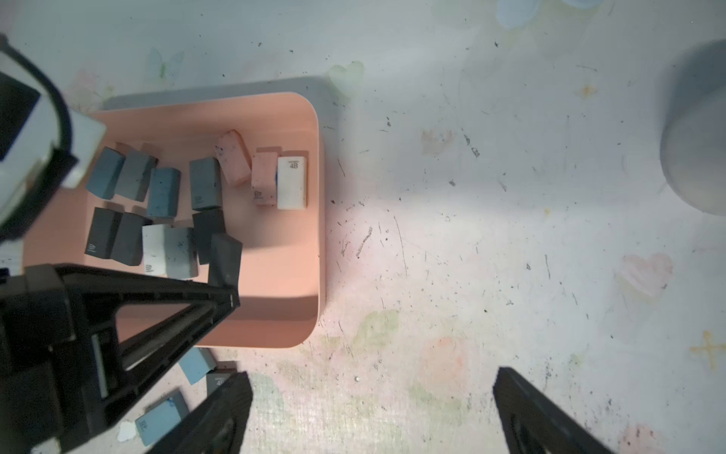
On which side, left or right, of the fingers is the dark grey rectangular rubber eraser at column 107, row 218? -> left
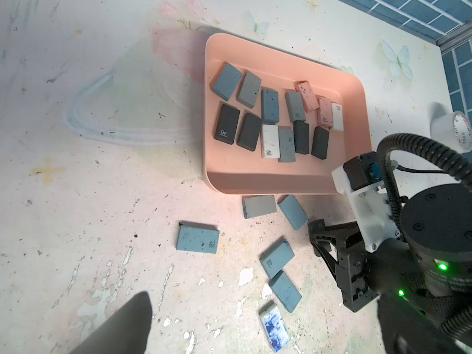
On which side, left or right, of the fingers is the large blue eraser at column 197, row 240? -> left
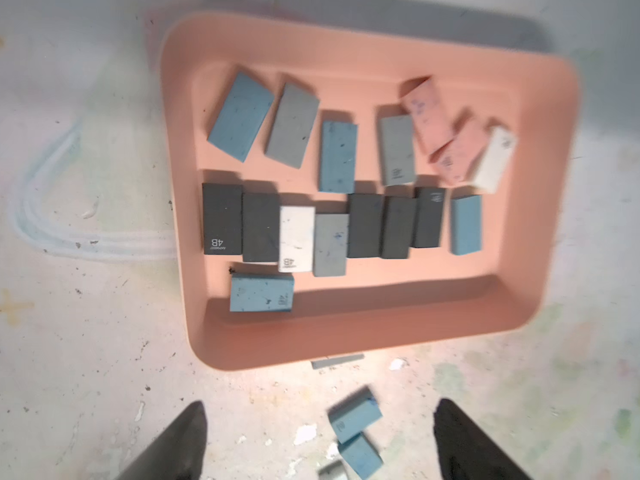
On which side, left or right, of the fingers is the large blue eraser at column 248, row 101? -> left
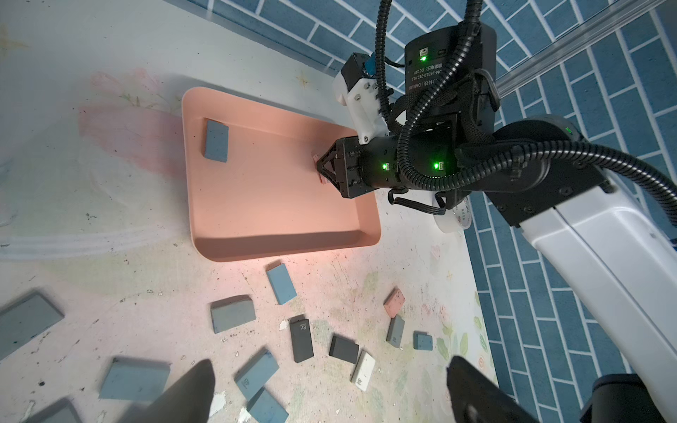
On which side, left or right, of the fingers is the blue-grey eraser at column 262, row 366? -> left
